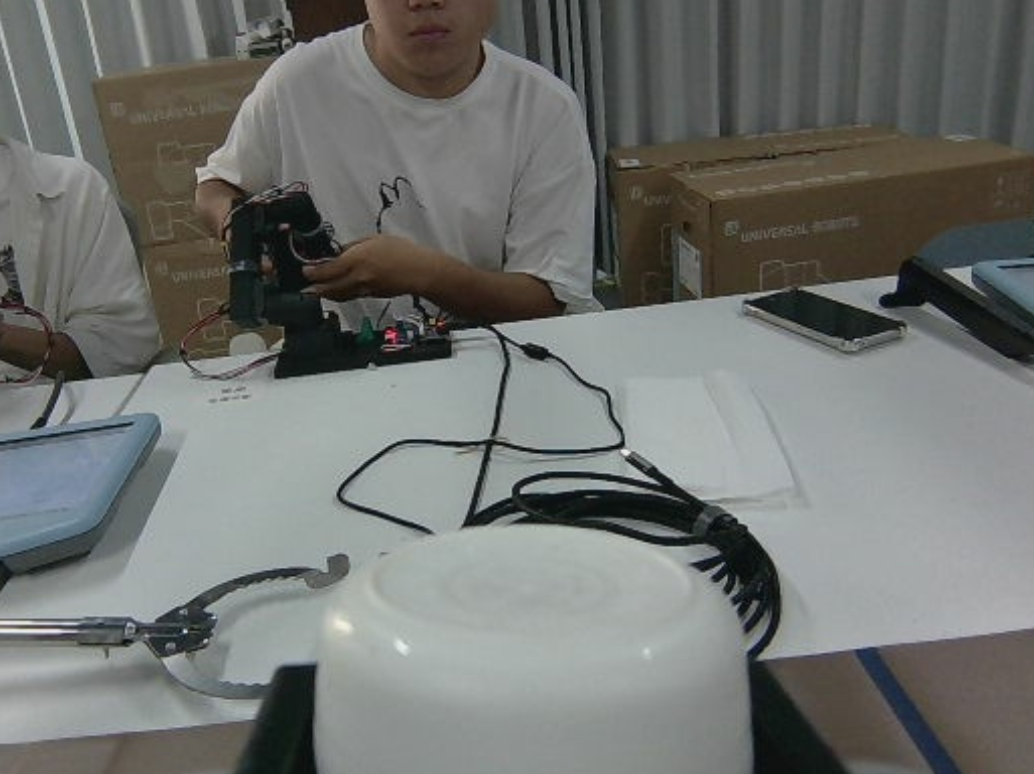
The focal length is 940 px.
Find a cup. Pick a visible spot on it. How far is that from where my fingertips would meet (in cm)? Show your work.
Where the fingertips would meet: at (518, 706), depth ≈ 16.0 cm
Cup: at (533, 686), depth ≈ 11.4 cm
Forward = object depth - fingertip depth = 11.4 - 16.0 = -4.6 cm
Right of the fingertips ≈ -0.2 cm
Down from the fingertips ≈ -1.9 cm
Distance = sqrt(forward^2 + right^2 + down^2) = sqrt((-4.6)^2 + (-0.2)^2 + (-1.9)^2) = 5.0 cm
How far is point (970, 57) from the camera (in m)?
3.108
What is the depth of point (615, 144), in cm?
320.2
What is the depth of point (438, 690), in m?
0.115
